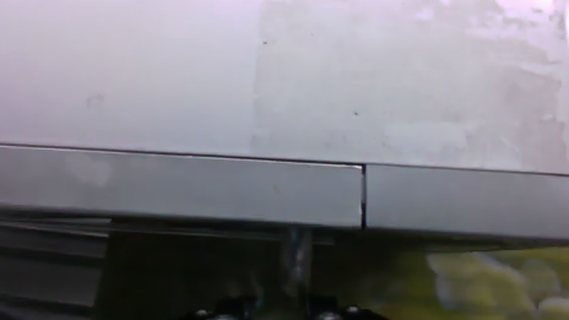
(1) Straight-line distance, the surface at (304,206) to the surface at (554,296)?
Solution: 13.2 inches.
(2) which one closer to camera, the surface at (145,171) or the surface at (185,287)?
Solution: The surface at (145,171).
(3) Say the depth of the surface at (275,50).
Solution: 8.4 inches.
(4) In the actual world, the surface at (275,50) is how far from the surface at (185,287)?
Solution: 12.0 inches.
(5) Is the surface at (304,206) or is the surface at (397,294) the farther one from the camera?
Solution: The surface at (397,294).
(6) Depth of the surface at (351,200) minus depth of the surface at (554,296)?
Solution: -9.6 inches.
